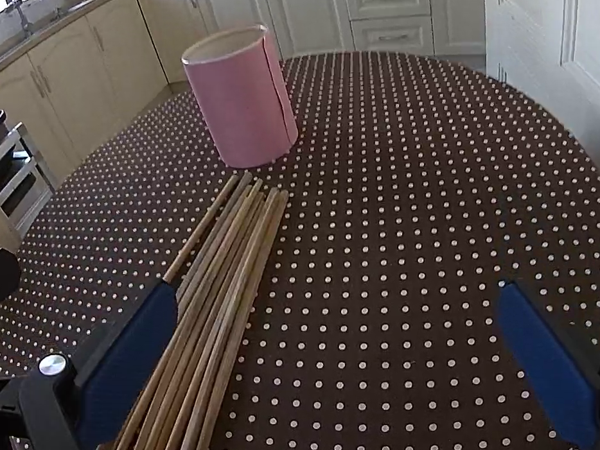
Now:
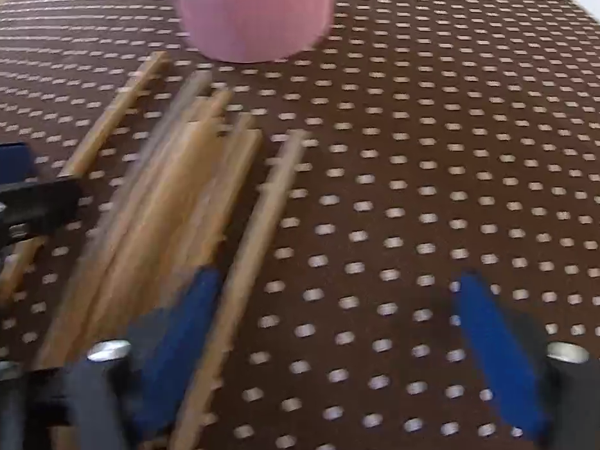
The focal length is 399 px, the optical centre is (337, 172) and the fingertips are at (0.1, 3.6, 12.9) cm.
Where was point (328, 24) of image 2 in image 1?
[299, 137]
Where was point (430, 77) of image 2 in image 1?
[381, 153]
